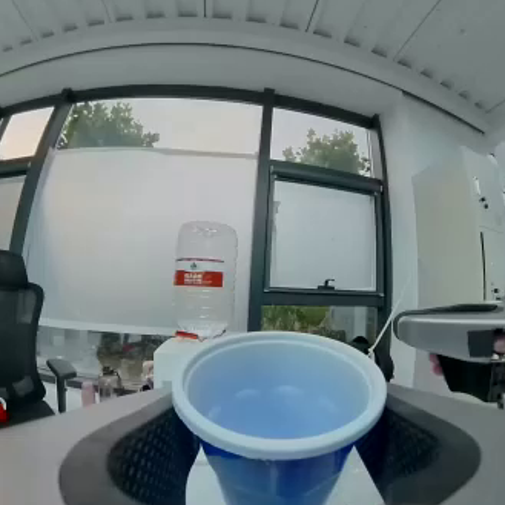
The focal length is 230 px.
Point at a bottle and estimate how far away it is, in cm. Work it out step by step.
Location: (206, 246)
Edges: (174, 279), (233, 283)
Size in pixels = sqrt((233 - 174)^2 + (283 - 279)^2) = 59 px
True size: about 21.8 cm
Depth = focal length * true size / size in pixels = 230 * 21.8 / 59 = 85.0 cm
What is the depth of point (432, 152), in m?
1.337
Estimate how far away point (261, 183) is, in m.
1.371
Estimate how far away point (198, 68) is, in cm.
125.3
